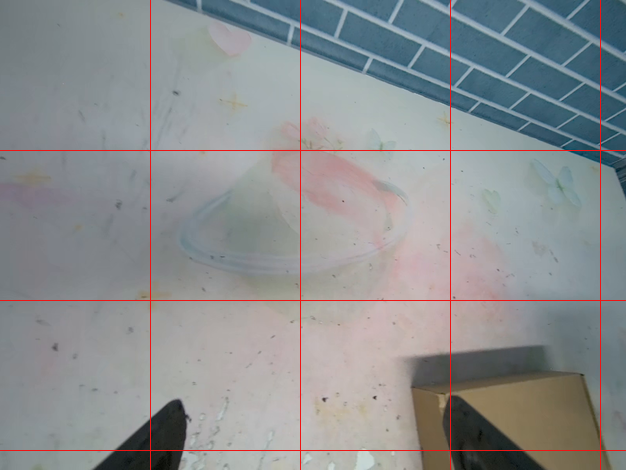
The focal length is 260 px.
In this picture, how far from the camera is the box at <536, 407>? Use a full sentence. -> From where the picture was taken, the box at <536, 407> is about 25.6 cm away.
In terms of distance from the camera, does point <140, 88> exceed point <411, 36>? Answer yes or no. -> no
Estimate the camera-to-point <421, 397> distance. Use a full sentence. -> Along the camera's viewing axis, point <421, 397> is 24.9 cm out.
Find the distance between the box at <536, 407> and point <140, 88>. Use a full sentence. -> The estimated distance from point <140, 88> to the box at <536, 407> is 51.4 cm.
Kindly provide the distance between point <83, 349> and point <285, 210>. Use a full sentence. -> The real-world distance between point <83, 349> and point <285, 210> is approximately 20.4 cm.
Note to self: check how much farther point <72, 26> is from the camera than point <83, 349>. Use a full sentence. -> The additional distance from the camera to point <72, 26>, beyond point <83, 349>, is 9.8 cm.
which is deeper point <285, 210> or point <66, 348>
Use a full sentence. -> Of the two, point <285, 210> and point <66, 348>, the farther is point <285, 210>.
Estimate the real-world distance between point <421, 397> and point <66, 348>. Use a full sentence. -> Between point <421, 397> and point <66, 348>, the distance is 30.8 cm.
